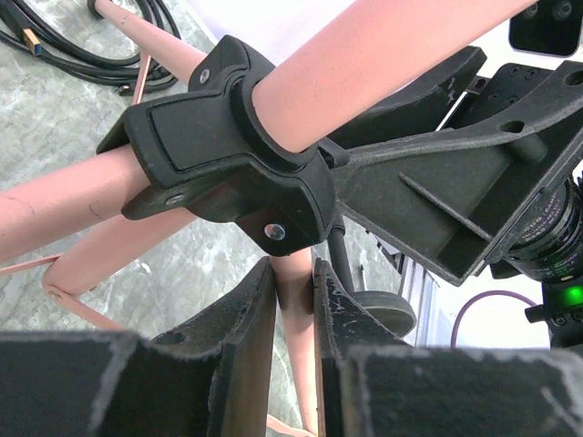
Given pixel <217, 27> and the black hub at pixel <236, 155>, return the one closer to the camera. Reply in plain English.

Looking at pixel <217, 27> and the black hub at pixel <236, 155>, what sits nearer the lens is the black hub at pixel <236, 155>.

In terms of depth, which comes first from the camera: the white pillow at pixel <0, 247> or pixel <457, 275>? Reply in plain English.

I'd need a view that shows the white pillow, and this one doesn't.

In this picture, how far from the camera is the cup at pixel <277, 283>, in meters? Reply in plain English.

No cup in view, so I can't say.

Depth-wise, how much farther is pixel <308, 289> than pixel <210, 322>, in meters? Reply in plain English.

The distance from the camera to pixel <308, 289> exceeds that to pixel <210, 322> by 0.045m.

